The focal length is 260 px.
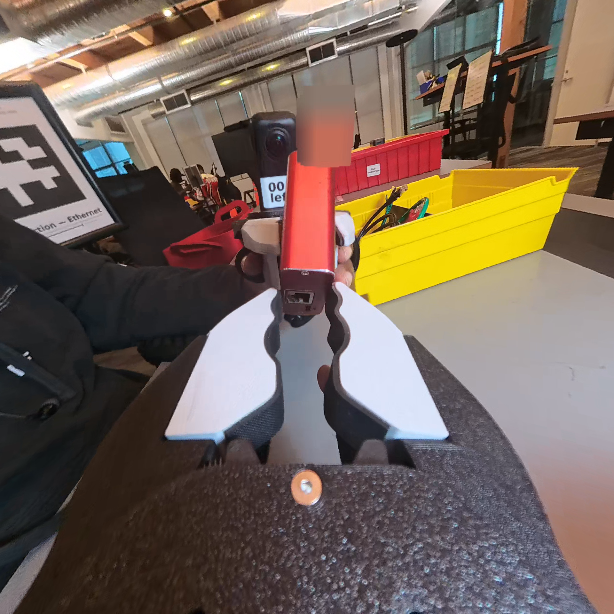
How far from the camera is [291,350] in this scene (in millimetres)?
314

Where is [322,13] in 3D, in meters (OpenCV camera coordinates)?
(0.243, -4.699, 4.121)

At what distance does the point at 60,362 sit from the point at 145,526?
1.078ft

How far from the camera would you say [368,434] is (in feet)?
0.22

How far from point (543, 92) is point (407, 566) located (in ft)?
22.24

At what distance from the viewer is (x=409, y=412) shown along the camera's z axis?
67 millimetres

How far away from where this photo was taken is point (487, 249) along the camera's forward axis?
34.0cm

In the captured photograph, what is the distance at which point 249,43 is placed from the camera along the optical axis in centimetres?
429.6

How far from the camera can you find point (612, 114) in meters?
1.34

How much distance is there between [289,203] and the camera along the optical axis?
127 millimetres

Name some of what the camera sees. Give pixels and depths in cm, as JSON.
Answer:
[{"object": "yellow bin", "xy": [465, 232], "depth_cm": 31.7}]

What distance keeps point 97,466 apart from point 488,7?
7170 mm

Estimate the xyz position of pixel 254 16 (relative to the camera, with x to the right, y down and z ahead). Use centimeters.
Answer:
(-80.5, -441.2, 391.6)

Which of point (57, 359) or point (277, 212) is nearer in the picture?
point (277, 212)

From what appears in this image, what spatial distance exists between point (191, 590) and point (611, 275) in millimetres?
438

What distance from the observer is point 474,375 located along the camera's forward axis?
0.727ft

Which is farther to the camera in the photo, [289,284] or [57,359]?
[57,359]

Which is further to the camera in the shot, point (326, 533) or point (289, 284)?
point (289, 284)
